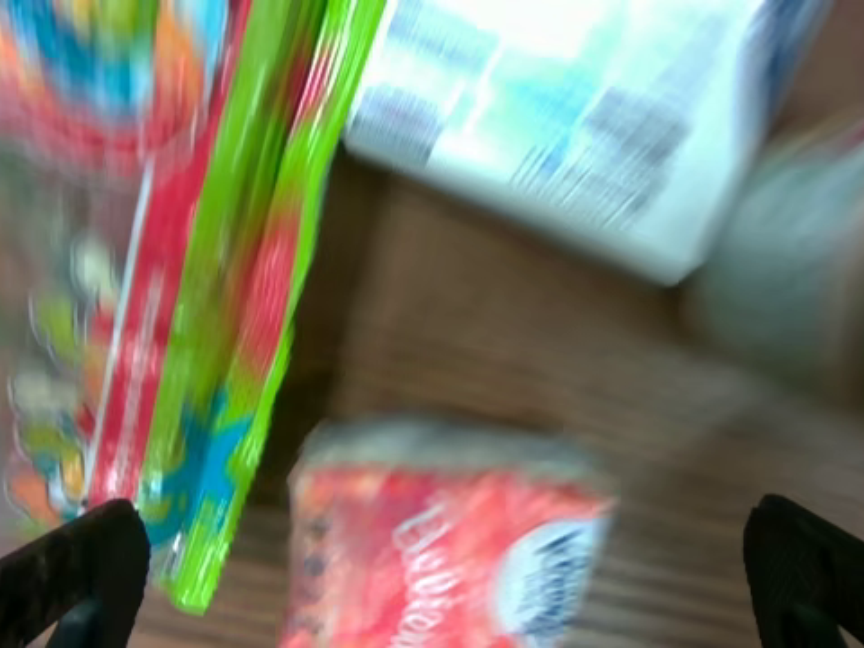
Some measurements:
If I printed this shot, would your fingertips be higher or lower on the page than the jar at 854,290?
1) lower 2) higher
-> 1
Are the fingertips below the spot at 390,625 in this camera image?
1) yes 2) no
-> 2
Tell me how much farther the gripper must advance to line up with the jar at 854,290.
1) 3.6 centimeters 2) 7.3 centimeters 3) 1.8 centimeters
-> 3
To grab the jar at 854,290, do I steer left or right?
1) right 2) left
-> 1
